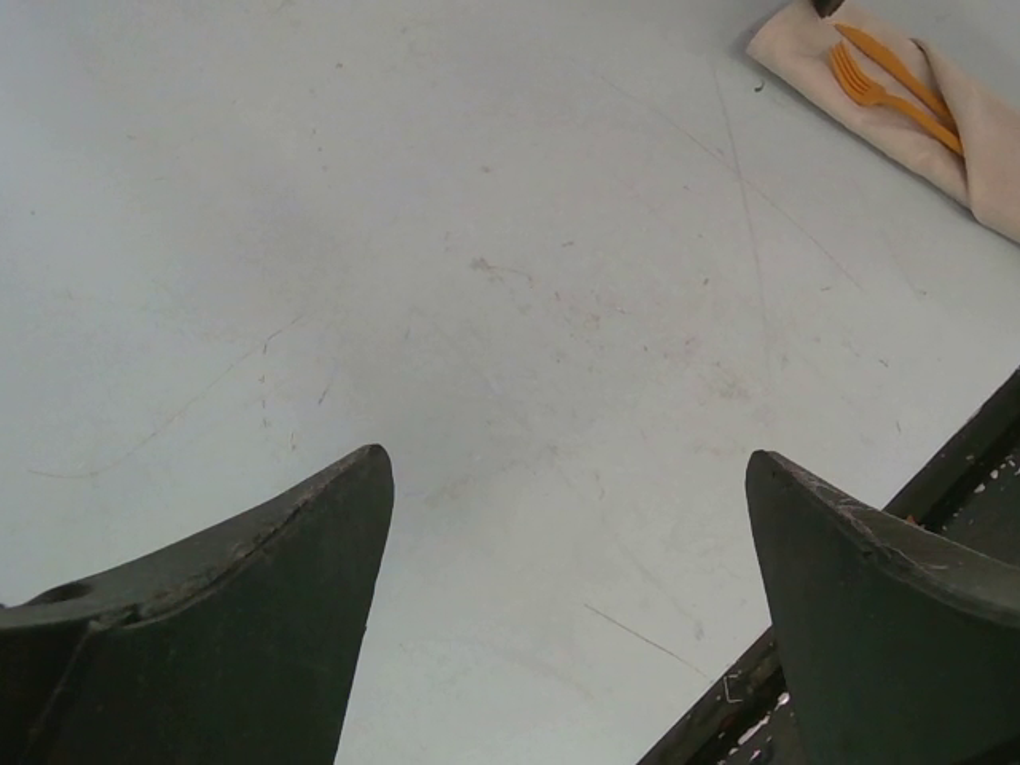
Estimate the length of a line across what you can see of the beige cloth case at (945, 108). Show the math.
Physical span ≈ 7.5 cm
Endpoints: (907, 167), (967, 77)
Span in the image = √((967 - 907)² + (167 - 77)²) = 108 px
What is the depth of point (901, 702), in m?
0.079
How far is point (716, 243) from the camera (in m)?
0.439
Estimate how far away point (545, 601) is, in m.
0.363
